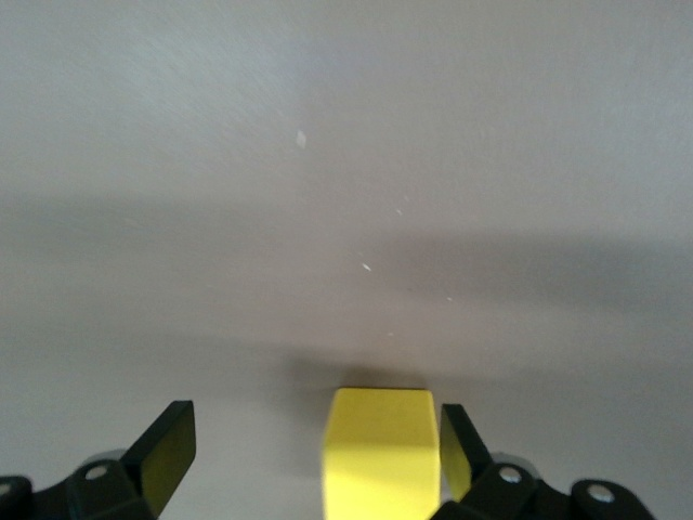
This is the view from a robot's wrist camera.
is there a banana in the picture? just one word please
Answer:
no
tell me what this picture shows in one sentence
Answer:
a yellow block sits on a plain grey surface between the two black fingers of a gripper, with a few tiny pale specks scattered around.
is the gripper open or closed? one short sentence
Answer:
the gripper is open, with its fingers spread apart.
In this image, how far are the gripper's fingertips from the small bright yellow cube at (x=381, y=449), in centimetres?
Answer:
2.9
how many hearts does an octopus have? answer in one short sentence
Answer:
an octopus has three hearts.
